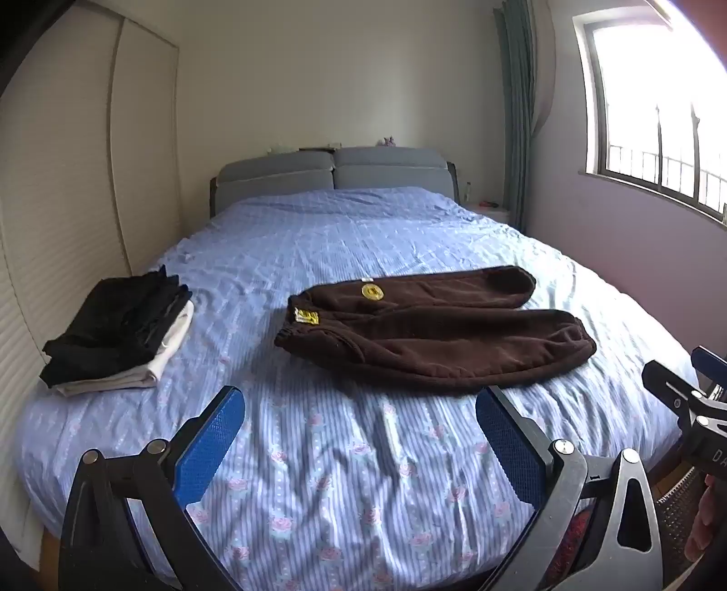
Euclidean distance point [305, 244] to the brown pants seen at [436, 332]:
61.5 cm
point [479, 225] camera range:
124.2 cm
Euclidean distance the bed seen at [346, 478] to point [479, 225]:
129.3 cm
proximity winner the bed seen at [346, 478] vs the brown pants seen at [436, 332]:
the bed
